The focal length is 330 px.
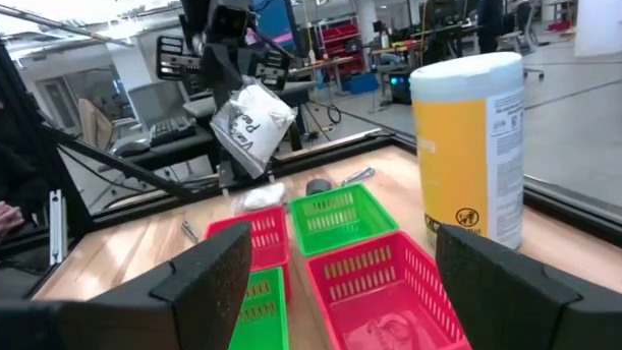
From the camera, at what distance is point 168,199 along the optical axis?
2.426ft

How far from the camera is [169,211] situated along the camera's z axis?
0.723 meters

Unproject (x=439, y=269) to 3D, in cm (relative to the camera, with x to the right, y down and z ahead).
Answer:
(4.0, 3.0, 10.3)

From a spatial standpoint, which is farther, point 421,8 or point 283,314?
point 421,8

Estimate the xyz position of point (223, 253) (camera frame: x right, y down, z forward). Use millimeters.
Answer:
(-22, 19, 81)

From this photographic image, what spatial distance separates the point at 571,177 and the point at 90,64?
16.135 feet

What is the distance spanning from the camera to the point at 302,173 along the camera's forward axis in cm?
76.6

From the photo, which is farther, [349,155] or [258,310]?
[349,155]

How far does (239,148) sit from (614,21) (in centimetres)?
569.7

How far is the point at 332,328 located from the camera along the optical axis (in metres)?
0.258

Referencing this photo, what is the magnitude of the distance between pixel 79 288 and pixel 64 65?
178.27 inches

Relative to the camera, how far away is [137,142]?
1089 millimetres

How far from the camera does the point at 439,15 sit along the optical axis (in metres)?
4.273

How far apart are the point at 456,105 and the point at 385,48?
16.095 feet

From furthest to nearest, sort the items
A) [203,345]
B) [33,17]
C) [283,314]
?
1. [33,17]
2. [283,314]
3. [203,345]

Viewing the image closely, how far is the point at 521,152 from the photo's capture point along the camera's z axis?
0.336 m

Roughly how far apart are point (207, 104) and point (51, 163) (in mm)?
736

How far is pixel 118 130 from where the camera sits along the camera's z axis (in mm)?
3533

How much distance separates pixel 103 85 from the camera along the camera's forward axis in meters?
4.026

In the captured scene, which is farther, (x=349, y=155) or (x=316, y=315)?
(x=349, y=155)

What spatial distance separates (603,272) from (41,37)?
5063 millimetres

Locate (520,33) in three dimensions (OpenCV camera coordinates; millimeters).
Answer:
(3026, -2048, 4717)

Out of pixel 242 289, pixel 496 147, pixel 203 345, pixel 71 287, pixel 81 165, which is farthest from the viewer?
pixel 81 165
